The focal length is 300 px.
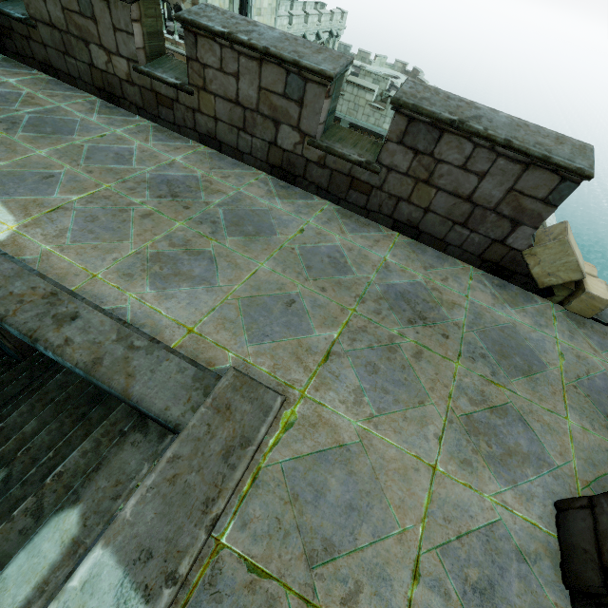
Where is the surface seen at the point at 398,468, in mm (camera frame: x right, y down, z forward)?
(784, 1367, 2521)

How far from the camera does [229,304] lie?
3.24 meters

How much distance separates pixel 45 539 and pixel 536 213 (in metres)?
5.57

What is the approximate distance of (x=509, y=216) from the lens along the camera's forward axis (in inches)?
156

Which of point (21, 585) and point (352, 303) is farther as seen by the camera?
point (352, 303)

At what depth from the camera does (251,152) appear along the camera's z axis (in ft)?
16.4

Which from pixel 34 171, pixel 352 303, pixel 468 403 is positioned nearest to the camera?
pixel 468 403

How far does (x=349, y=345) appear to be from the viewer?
10.6 ft

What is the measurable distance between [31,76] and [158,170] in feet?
12.4

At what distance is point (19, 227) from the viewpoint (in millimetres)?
3328

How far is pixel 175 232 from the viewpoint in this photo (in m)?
3.77

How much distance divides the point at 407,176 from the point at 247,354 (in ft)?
10.7

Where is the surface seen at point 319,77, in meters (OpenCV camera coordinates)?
(0.20, -2.90, 3.89)

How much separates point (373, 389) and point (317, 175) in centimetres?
339

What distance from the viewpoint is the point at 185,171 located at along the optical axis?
4.67m

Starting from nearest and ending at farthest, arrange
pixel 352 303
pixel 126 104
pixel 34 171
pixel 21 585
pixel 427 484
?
pixel 21 585
pixel 427 484
pixel 352 303
pixel 34 171
pixel 126 104

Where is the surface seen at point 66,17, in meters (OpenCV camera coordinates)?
(-3.81, -4.59, 4.87)

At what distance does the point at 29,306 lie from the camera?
2.68 m

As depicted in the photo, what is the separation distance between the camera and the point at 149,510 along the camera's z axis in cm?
195

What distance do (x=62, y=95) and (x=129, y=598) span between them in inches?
288

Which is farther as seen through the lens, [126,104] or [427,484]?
[126,104]

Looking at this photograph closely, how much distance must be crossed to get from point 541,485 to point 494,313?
205cm

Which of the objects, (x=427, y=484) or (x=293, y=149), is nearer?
(x=427, y=484)
